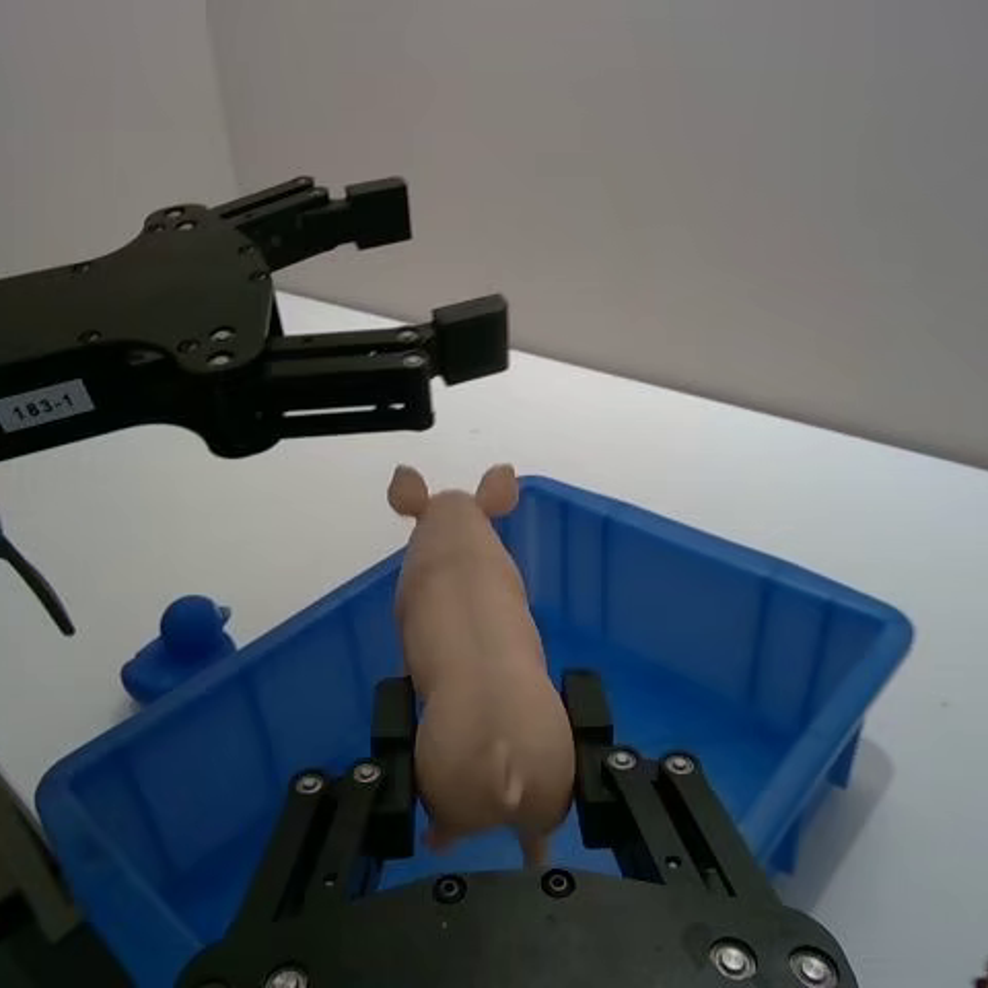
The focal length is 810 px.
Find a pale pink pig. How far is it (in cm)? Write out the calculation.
Location: (472, 647)
Endpoints: (408, 673), (543, 657)
Apparent size = sqrt((543 - 408)^2 + (673 - 657)^2) = 136 px
Actual size: about 2.7 cm
Depth = focal length * actual size / apparent size = 810 * 2.7 / 136 = 16.1 cm
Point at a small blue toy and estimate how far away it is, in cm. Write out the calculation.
Location: (184, 643)
Endpoints: (122, 677), (228, 611)
Apparent size = sqrt((228 - 122)^2 + (677 - 611)^2) = 125 px
Actual size: about 5.3 cm
Depth = focal length * actual size / apparent size = 810 * 5.3 / 125 = 34.3 cm
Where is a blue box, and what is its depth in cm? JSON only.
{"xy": [737, 618], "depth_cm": 32.3}
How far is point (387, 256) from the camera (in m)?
0.77
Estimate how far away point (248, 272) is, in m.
0.21
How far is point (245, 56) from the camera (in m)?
0.78
